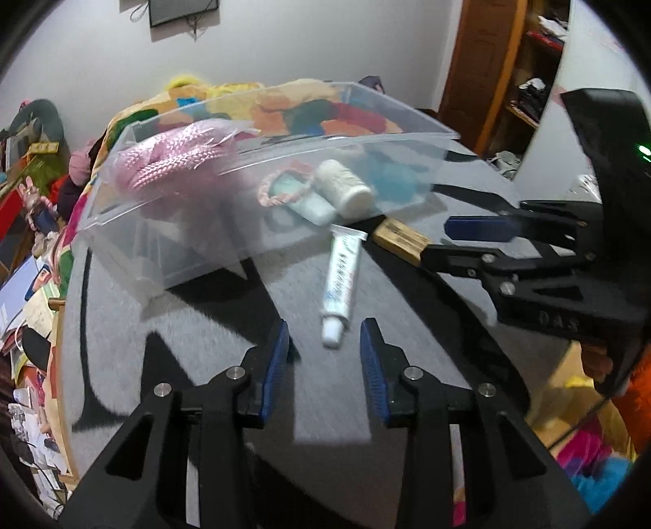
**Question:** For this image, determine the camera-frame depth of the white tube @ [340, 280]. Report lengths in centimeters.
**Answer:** Looks like 14.3 centimeters.

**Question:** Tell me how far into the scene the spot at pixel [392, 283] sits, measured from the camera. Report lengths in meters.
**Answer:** I'd say 0.158 meters.

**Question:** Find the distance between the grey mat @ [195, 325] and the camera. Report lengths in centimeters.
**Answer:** 13.2 centimeters.

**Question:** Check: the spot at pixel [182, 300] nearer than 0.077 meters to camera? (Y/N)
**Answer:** N

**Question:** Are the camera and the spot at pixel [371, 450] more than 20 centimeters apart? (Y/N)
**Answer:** N

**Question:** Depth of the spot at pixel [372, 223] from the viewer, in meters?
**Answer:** I'd say 0.191 meters.

